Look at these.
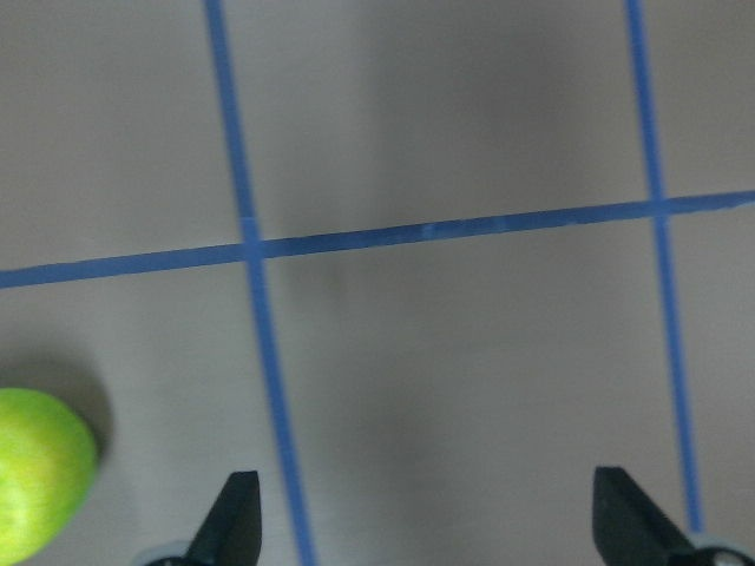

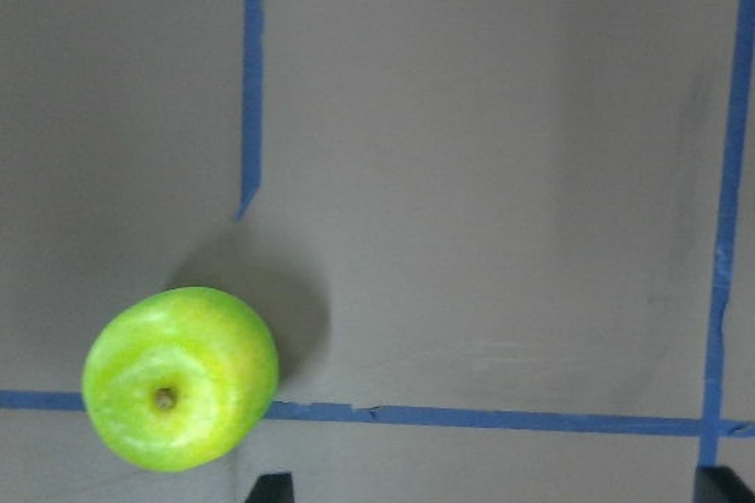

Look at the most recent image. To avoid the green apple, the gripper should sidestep right.
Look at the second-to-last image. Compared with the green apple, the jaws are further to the right in the image.
